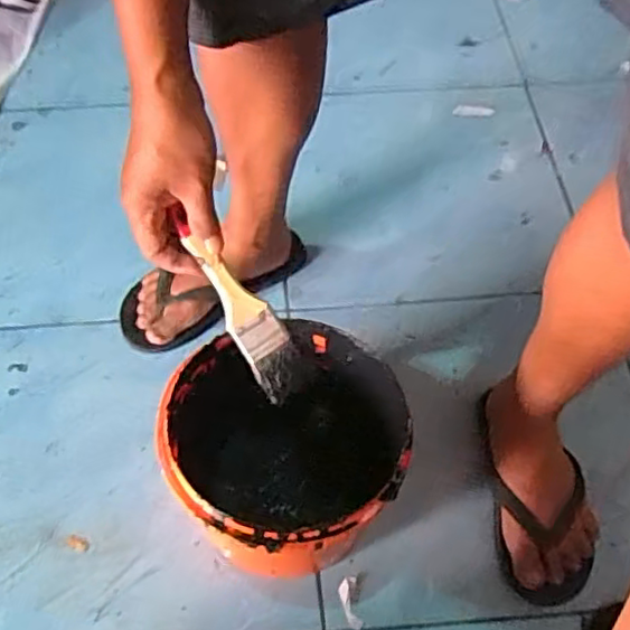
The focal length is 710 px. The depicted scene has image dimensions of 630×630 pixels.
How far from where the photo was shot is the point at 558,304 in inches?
22.85

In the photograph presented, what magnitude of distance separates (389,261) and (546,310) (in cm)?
38.3

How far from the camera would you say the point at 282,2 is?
530 mm

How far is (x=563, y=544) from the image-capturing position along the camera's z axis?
2.278 feet

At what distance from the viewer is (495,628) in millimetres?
666

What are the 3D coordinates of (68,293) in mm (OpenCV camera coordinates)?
(-308, -18, 890)

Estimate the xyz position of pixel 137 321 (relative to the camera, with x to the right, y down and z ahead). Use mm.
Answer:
(-212, 16, 844)

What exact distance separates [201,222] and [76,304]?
42.0cm

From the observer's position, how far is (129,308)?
2.827 feet

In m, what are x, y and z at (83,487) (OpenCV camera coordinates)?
(-0.252, 0.191, 0.740)

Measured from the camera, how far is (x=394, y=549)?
712 mm

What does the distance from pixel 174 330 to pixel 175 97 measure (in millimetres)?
401

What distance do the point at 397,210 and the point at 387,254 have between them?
0.07m

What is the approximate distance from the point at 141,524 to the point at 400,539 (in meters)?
0.27

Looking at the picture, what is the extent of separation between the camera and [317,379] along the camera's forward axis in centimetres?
77.5

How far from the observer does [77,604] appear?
662mm

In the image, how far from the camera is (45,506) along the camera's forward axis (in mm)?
722

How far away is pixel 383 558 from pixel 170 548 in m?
0.22
